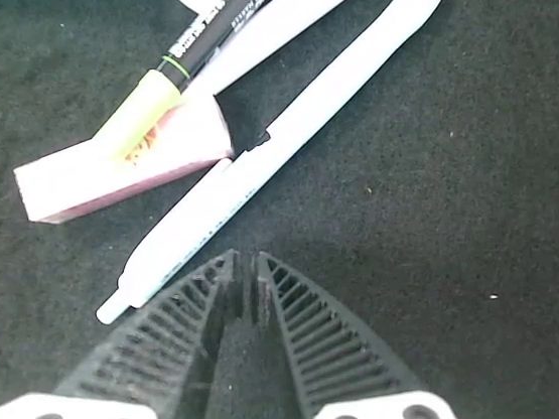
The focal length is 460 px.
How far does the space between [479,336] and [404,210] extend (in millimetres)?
42

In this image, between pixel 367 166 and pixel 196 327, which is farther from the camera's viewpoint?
pixel 367 166

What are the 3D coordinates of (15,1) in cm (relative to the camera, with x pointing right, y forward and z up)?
(-8.6, 14.6, 6.8)

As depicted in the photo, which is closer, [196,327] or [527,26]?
[196,327]

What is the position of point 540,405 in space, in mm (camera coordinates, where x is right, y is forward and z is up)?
(75, 133, -56)

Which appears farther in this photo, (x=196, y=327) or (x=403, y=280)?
(x=403, y=280)

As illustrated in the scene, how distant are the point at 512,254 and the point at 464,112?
44 mm

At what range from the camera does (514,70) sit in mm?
139

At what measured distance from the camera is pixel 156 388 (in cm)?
8.4

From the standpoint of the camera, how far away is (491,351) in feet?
0.44

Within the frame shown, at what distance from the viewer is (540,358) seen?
13.4 cm

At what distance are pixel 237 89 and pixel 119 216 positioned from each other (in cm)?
5.3

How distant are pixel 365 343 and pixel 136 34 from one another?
0.12 metres

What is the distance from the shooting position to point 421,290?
0.14m

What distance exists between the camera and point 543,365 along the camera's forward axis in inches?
5.26

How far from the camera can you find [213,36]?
0.409ft

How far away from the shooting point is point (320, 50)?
0.464 feet

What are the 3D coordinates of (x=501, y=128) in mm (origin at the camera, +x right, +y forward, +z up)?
(66, 138, 24)

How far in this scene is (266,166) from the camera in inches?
5.17

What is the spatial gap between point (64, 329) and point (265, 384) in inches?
2.46

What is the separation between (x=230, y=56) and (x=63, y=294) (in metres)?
0.09
